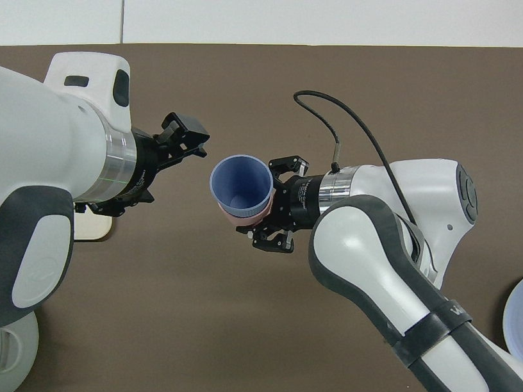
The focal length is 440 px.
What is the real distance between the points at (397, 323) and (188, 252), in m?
0.569
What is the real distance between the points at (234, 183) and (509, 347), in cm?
58.4
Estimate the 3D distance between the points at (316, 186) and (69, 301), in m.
0.571
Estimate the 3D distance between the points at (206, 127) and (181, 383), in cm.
50.1
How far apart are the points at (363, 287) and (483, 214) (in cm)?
55.8
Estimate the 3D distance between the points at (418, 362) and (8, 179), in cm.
31.9
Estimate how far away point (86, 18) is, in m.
0.914
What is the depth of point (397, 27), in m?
0.912
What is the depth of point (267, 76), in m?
0.892
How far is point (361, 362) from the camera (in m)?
0.829
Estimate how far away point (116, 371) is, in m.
0.818
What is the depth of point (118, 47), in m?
0.896
